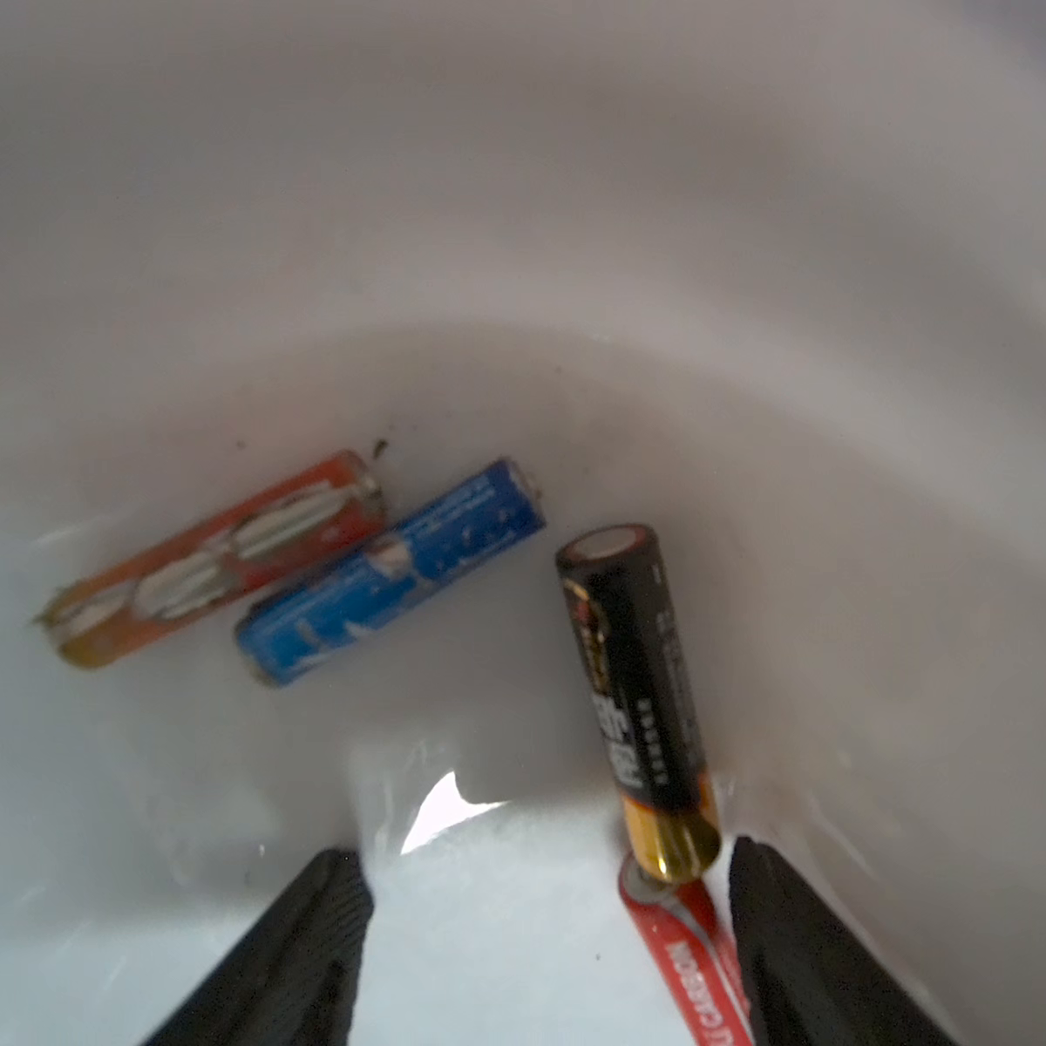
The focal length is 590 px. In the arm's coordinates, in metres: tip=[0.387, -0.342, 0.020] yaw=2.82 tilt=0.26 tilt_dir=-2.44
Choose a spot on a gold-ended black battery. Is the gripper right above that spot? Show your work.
Gold-ended black battery: pixel (613, 572)
Going straight down, the gripper lands at: (544, 854)
Offset right in the image ≈ 0.008 m
Offset up in the image ≈ 0.050 m
Image right, in the arm's axes = (cos(yaw), sin(yaw)) = (cos(2.82), sin(2.82)) = (-0.949, 0.316)
Image up, in the arm's axes = (-sin(yaw), cos(yaw)) = (-0.316, -0.949)
Move = offset right × image right + offset up × image up = 0.008 × (-0.949, 0.316) + 0.050 × (-0.316, -0.949) = (-0.023, -0.045) m
New position = tip + move = (0.387, -0.342) + (-0.023, -0.045) = (0.364, -0.387) m
Length of the move = √((-0.023)² + (-0.045)²) = 0.051 m
Lined up (within 0.02 m)? 0.051 ≥ 0.02, so no
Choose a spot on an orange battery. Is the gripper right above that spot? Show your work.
Orange battery: pixel (316, 513)
Going straight down, the gripper lands at: (544, 854)
Offset right in the image ≈ -0.031 m
Offset up in the image ≈ 0.057 m
Image right, in the arm's axes = (cos(yaw), sin(yaw)) = (cos(2.82), sin(2.82)) = (-0.949, 0.316)
Image up, in the arm's axes = (-sin(yaw), cos(yaw)) = (-0.316, -0.949)
Move = offset right × image right + offset up × image up = -0.031 × (-0.949, 0.316) + 0.057 × (-0.316, -0.949) = (0.011, -0.064) m
New position = tip + move = (0.387, -0.342) + (0.011, -0.064) = (0.398, -0.406) m
Length of the move = √(0.011² + (-0.064)²) = 0.065 m
Lined up (within 0.02 m)? 0.065 ≥ 0.02, so no
